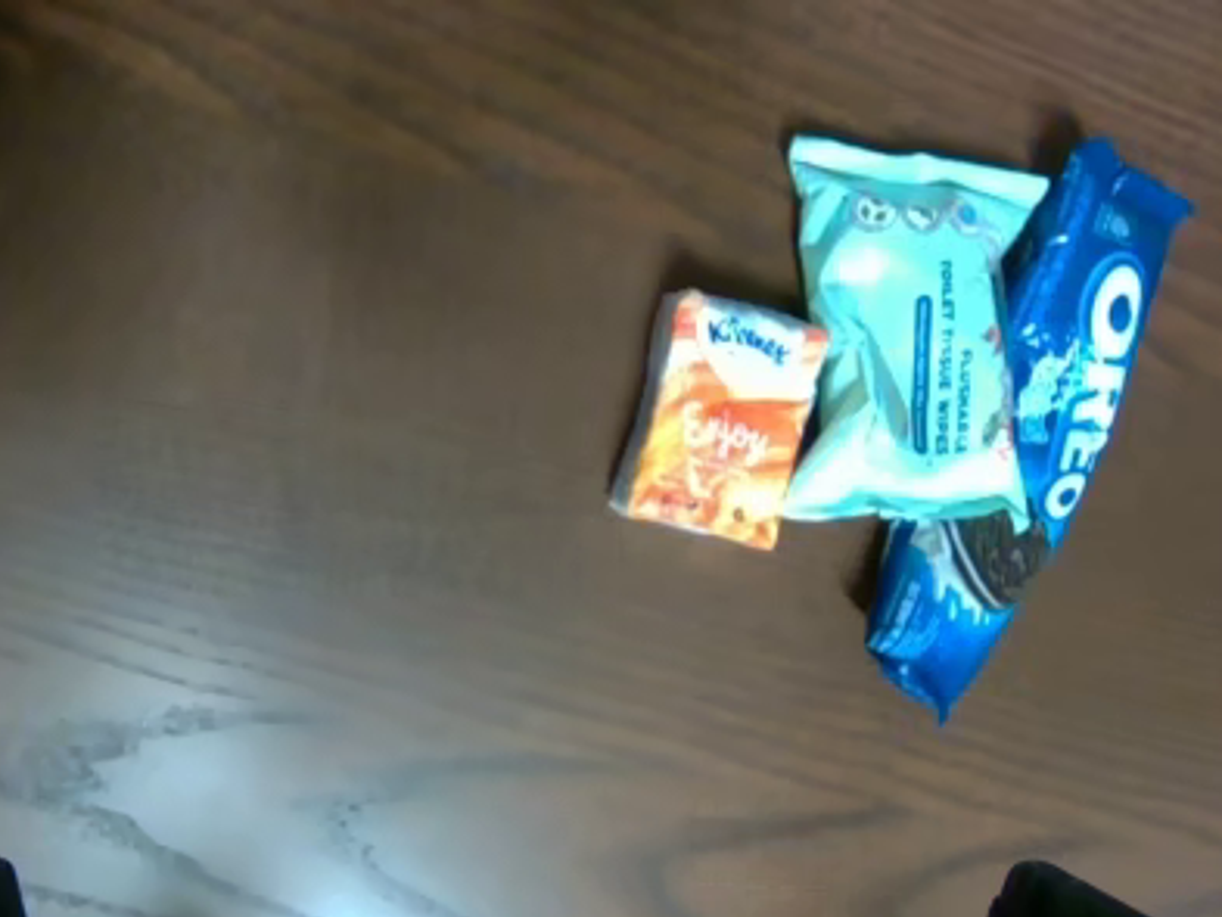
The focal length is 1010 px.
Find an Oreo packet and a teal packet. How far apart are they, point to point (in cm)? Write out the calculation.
Oreo packet: at (959, 570), depth ≈ 33.4 cm
Teal packet: at (915, 219), depth ≈ 31.0 cm
Gap across the image ≈ 11.1 cm
Depth gap = 33.4 − 31.0 = 2.4 cm
Distance = √(gap across the image² + depth gap²) = √(11.1² + 2.4²) = 11.4 cm
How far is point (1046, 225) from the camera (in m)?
0.325
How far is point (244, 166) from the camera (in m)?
0.309
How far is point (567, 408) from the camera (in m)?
0.335
